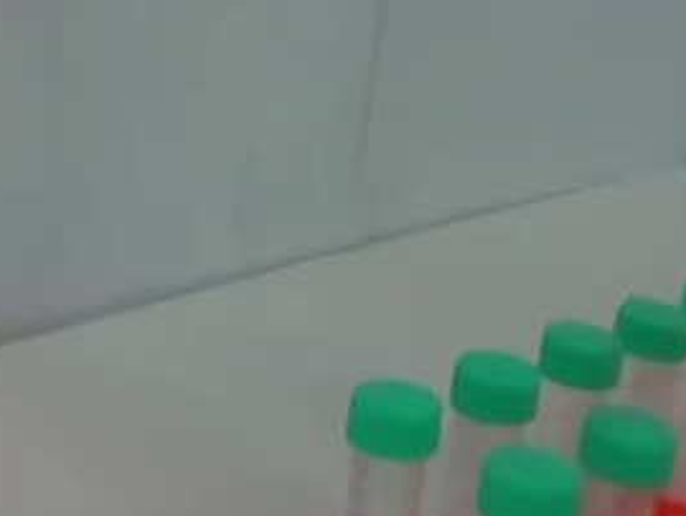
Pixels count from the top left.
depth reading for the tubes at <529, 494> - 312 mm
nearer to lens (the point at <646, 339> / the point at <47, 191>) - The point at <646, 339>
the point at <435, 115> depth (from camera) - 813 mm
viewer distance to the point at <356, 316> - 702 mm
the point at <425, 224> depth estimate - 843 mm
